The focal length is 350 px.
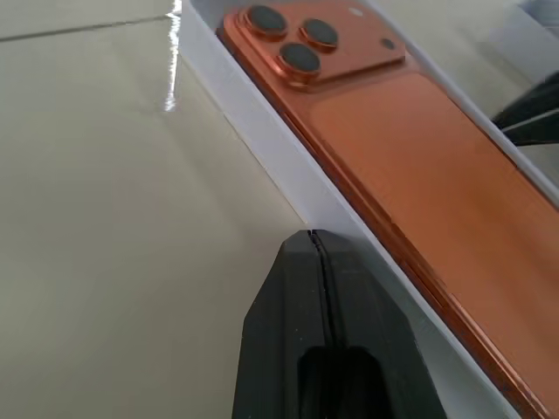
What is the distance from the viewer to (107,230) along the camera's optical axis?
0.298 feet

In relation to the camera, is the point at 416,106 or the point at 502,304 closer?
the point at 502,304

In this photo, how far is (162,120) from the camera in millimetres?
113

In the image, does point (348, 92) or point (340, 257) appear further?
point (348, 92)

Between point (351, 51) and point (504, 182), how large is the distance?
0.224ft

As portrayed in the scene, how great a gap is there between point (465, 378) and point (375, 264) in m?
0.034

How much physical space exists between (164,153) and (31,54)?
5.7cm

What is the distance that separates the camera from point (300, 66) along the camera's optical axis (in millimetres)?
103

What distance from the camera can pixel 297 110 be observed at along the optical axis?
0.101 m

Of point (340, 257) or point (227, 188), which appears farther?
point (227, 188)

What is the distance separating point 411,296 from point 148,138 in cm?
8.9

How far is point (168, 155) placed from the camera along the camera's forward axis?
10.7cm

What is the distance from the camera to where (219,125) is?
11.9cm

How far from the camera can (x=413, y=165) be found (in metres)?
0.107

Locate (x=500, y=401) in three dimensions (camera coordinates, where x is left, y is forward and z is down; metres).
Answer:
(-0.051, 0.079, 0.044)

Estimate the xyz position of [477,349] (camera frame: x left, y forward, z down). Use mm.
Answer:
(-47, 82, 33)

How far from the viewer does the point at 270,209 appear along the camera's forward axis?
0.353 ft

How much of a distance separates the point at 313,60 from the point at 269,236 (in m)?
0.056

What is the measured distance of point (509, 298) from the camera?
9.1 centimetres

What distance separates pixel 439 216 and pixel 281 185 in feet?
0.158

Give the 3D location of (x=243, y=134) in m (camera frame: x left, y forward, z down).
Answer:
(0.013, 0.117, -0.026)
